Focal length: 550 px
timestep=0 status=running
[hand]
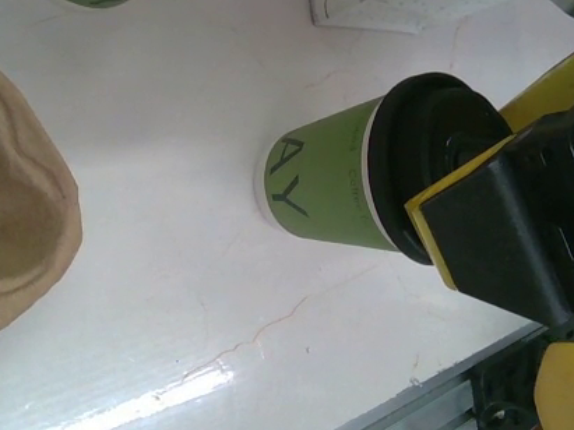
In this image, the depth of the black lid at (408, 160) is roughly 22.9 cm.
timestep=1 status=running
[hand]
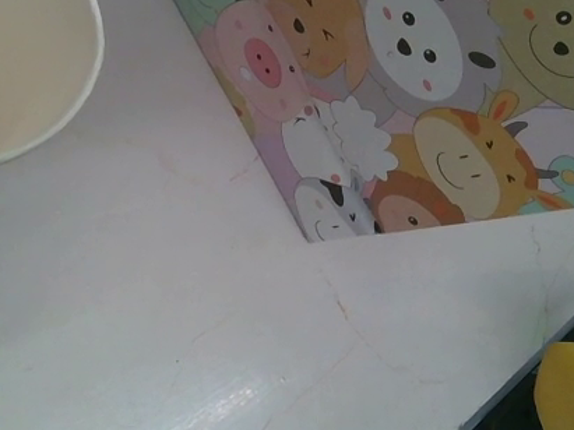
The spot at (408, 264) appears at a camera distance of 39.8 cm.
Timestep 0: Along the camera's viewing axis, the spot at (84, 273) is 25.7 cm out.
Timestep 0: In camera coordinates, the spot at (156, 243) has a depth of 28.2 cm.
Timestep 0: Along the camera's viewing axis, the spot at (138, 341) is 27.4 cm out.
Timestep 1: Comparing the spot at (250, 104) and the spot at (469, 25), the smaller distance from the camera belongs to the spot at (469, 25).
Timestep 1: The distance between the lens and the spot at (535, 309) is 48.7 cm.
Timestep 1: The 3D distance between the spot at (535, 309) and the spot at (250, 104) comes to 32.4 cm.
